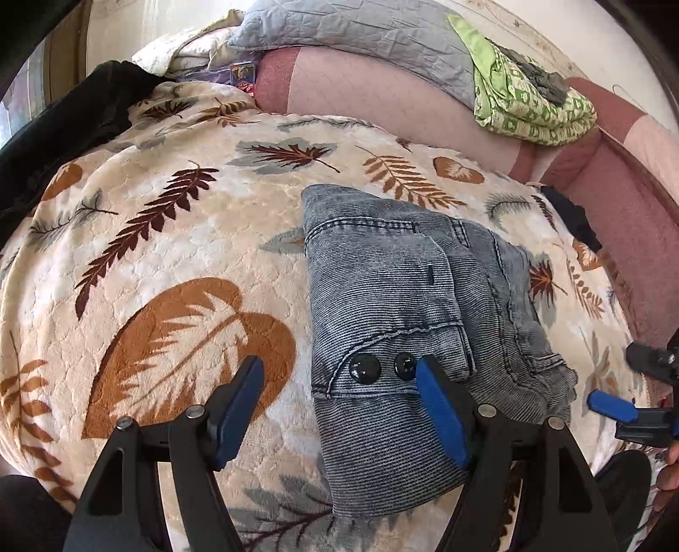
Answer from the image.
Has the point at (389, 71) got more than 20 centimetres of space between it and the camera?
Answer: Yes.
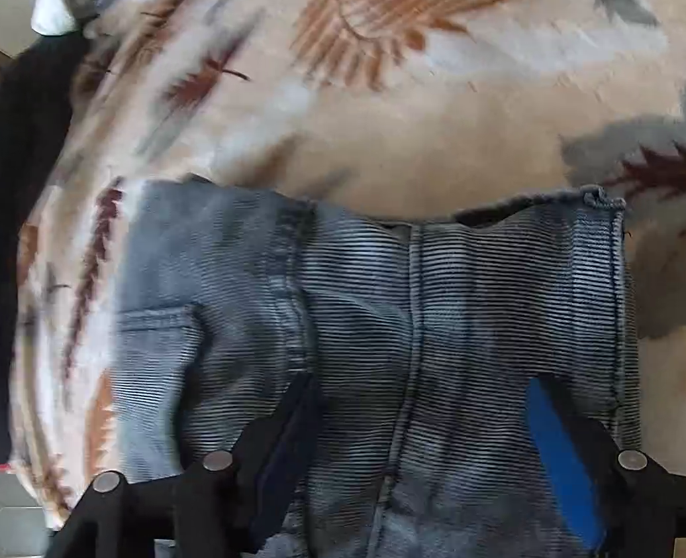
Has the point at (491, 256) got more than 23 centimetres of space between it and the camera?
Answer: No.
